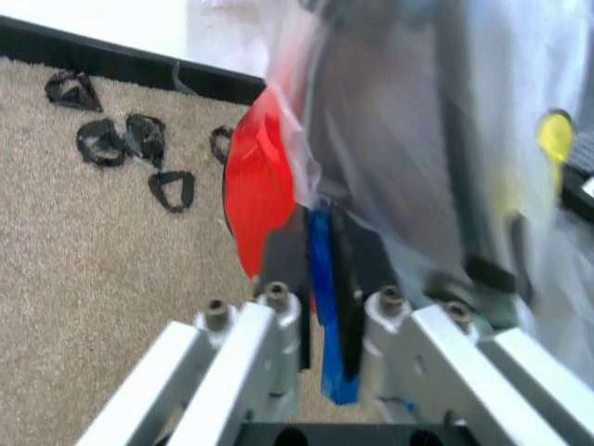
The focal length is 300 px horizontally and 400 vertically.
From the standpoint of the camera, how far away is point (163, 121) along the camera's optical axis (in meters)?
0.483

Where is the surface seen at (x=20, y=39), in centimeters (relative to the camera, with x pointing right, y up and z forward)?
(-36.8, 18.3, 39.6)

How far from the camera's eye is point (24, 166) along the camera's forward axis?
37.5 cm

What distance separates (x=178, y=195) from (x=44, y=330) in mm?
202

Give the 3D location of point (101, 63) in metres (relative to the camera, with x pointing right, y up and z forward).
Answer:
(-0.293, 0.179, 0.444)

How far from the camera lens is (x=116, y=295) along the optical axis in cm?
37.5

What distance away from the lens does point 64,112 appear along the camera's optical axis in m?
0.419

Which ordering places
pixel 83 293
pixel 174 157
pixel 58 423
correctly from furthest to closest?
pixel 174 157, pixel 83 293, pixel 58 423

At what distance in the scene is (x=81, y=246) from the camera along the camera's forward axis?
1.228 feet

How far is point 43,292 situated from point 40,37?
0.259 meters

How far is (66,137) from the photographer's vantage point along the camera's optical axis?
1.340 feet

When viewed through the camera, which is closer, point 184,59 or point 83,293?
point 83,293

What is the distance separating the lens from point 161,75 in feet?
1.579

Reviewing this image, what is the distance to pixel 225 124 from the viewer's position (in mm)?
537

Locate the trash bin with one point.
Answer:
(255, 190)

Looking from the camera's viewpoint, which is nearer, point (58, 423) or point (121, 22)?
point (58, 423)

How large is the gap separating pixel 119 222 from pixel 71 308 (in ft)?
0.317

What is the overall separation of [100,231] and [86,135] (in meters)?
0.114
